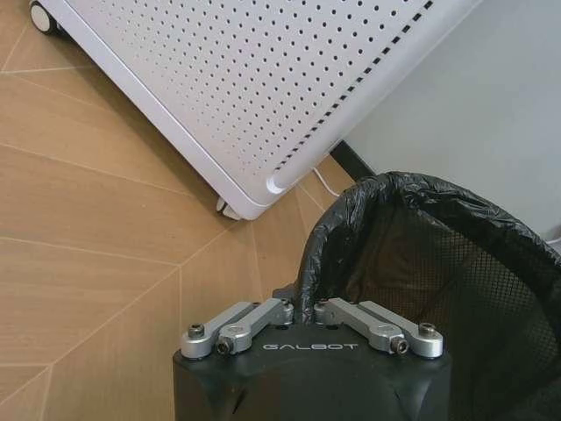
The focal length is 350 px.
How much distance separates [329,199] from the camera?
0.88 meters

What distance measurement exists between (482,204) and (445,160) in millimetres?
696

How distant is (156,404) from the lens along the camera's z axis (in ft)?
1.31

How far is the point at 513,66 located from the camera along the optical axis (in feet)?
2.42

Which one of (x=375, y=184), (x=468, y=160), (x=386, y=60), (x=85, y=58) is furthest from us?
(x=468, y=160)

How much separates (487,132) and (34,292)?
92.0 cm

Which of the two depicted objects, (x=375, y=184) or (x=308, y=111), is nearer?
(x=375, y=184)

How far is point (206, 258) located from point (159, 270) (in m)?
0.08

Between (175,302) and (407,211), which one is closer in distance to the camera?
(407,211)

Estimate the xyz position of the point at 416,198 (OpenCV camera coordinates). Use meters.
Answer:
(0.098, -0.013, 0.250)

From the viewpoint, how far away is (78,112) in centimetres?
56.8

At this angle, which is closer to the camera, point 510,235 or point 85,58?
point 510,235

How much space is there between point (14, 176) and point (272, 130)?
34.3 centimetres

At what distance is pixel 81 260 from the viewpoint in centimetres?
43.9

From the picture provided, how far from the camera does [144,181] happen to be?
1.865ft

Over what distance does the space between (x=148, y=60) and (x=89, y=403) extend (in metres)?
0.46

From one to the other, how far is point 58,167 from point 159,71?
20.3 cm

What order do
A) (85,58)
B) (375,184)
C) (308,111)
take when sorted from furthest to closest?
1. (85,58)
2. (308,111)
3. (375,184)

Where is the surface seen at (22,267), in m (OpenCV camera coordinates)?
(-0.298, 0.059, 0.395)

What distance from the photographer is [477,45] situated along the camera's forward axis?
0.75 m

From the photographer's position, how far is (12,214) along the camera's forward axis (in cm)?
42.1

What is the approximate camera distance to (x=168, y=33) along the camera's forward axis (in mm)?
486

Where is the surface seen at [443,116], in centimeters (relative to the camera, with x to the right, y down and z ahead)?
(39.6, -24.4, 83.9)
